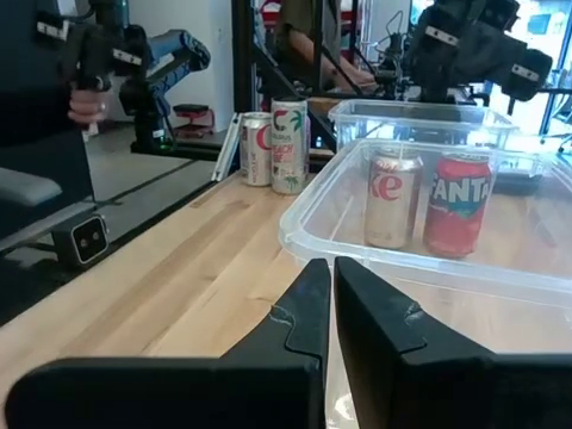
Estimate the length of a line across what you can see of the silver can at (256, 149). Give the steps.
True size: about 12.4 cm
Edges: (256, 112), (256, 185)
Size in the image = 185 - 112 = 73 px
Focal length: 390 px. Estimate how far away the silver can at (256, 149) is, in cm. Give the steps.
Distance = focal length * true size / size in the image = 390 * 12.4 / 73 = 66.2 cm
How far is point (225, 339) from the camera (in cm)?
33.3
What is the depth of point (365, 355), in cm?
8.2
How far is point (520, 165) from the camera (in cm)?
35.1
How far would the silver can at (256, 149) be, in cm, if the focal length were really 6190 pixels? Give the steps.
Distance = focal length * true size / size in the image = 6190 * 12.4 / 73 = 1051.5 cm
